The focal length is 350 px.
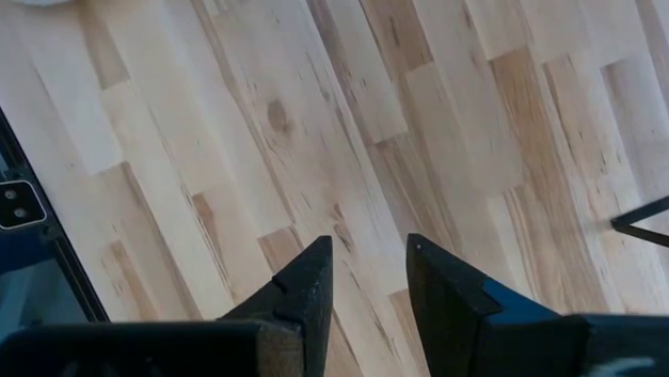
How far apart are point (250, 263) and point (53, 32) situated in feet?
0.949

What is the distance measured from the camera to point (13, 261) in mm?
353

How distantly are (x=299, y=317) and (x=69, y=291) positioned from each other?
0.417 meters

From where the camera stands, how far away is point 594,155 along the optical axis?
319 mm

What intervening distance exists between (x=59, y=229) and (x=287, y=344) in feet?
1.355

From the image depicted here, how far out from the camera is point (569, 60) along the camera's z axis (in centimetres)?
31.0

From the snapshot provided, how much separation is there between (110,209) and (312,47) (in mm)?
257

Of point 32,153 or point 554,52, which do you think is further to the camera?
point 32,153

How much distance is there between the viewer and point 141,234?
0.352m

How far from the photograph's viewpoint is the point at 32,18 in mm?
331

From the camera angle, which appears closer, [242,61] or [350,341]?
[242,61]

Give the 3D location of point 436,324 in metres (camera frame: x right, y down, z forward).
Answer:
(0.024, 0.032, 0.080)

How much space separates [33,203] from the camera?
0.333 metres

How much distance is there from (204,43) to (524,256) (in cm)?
36.8

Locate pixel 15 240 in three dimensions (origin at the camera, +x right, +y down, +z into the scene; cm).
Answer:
(-30.7, 5.0, 33.4)

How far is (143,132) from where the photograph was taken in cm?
33.9

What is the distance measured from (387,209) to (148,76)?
0.262 meters

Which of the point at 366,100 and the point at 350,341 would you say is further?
the point at 350,341

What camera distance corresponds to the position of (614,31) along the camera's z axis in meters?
0.305

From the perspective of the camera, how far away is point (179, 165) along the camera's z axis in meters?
0.341

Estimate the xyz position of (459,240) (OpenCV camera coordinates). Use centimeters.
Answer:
(12.2, 5.1, 33.6)
